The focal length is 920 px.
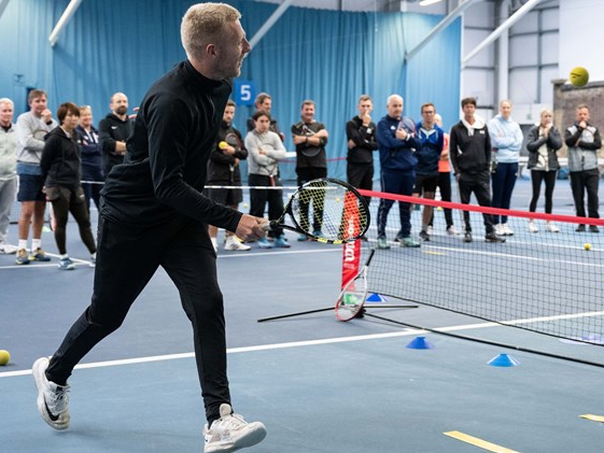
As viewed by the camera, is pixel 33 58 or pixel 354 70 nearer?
pixel 33 58

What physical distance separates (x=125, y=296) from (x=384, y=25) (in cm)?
2537

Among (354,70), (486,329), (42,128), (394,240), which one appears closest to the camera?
(486,329)

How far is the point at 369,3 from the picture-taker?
92.4 ft

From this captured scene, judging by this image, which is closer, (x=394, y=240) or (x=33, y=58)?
(x=394, y=240)

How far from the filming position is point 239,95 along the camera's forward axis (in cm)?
2511

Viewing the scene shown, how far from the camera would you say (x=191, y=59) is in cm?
355

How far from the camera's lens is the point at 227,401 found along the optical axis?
360 centimetres

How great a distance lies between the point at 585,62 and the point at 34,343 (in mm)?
30961

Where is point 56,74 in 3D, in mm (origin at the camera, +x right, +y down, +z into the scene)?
(-6058, -3751, 23014)

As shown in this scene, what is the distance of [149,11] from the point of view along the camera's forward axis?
79.4 feet

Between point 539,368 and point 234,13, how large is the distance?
2.78 metres

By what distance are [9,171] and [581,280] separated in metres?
6.32

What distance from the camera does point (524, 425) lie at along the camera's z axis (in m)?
4.05

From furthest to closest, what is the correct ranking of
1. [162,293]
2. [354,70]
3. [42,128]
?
[354,70]
[42,128]
[162,293]

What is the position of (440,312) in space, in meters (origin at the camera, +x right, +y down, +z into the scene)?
(1.06, 0.66, 7.00)

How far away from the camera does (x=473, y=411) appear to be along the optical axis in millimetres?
4290

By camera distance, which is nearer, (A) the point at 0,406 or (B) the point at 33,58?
(A) the point at 0,406

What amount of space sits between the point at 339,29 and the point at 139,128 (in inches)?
961

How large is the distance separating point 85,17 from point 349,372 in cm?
2003

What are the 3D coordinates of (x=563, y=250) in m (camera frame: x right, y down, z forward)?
(3.21, 0.29, 11.16)

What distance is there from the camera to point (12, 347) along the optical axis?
19.1 ft

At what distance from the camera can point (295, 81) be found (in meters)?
26.8
